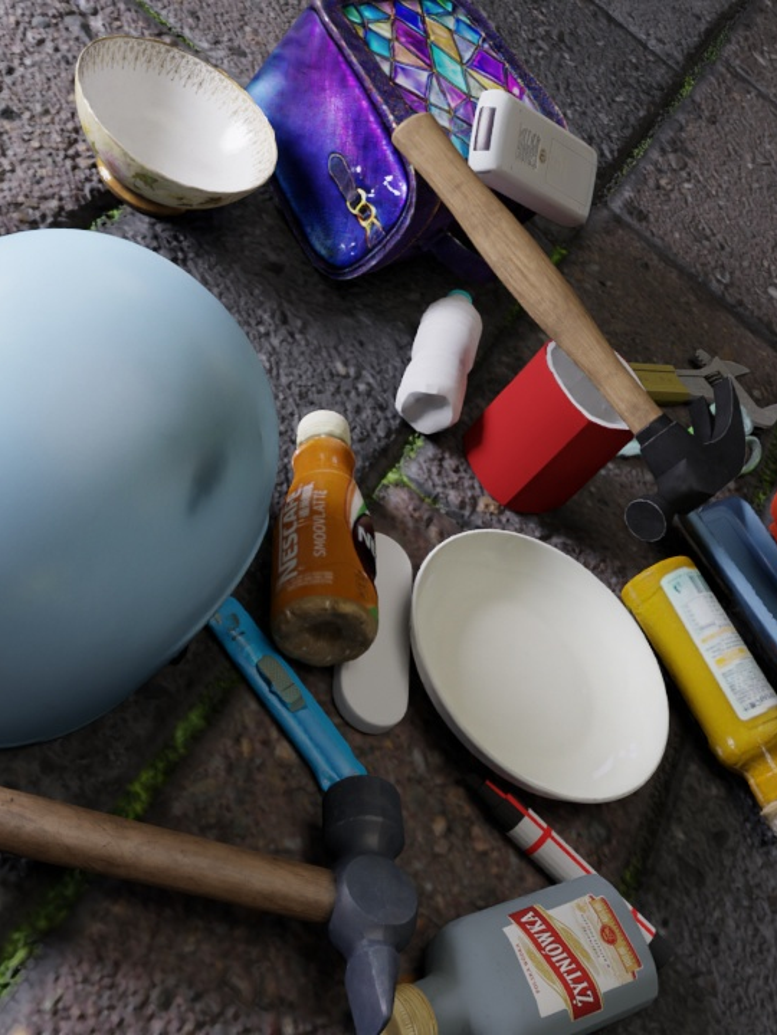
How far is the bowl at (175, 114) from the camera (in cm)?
88.6
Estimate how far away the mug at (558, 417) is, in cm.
90.1
